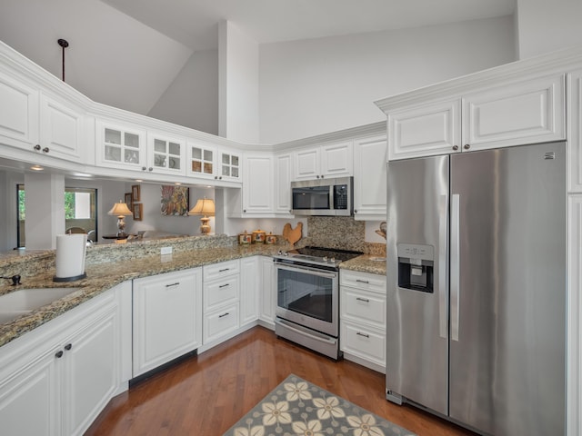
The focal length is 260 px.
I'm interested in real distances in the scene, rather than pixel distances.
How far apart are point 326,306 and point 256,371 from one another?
2.76ft

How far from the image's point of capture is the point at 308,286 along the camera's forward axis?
104 inches

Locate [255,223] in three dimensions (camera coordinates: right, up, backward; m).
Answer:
(-0.51, -0.09, -3.84)

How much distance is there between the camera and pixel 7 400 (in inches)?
40.9

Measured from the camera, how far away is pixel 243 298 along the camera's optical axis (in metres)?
2.93

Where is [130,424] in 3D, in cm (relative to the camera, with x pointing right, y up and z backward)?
(-105, -136, -172)

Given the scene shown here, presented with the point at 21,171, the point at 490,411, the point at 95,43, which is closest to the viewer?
the point at 490,411

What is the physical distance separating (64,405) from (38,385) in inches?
10.2

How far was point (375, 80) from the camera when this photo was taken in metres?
2.94

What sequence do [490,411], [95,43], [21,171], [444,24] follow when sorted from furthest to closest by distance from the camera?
[95,43], [444,24], [21,171], [490,411]

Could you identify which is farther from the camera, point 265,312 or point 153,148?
point 265,312

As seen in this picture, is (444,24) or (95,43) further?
(95,43)

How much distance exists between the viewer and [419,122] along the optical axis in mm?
1797

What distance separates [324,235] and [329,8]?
8.11 ft

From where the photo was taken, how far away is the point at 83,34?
10.9ft

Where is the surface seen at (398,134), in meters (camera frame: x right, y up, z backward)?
(0.78, 0.60, -1.88)

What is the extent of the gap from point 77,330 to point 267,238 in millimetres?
2425

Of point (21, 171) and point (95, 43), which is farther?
point (95, 43)

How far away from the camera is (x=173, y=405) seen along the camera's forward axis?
1887 millimetres

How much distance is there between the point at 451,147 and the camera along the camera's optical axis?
168cm

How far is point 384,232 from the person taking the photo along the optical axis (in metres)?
2.55

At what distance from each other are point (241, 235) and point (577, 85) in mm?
3252

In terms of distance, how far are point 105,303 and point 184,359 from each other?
1041mm
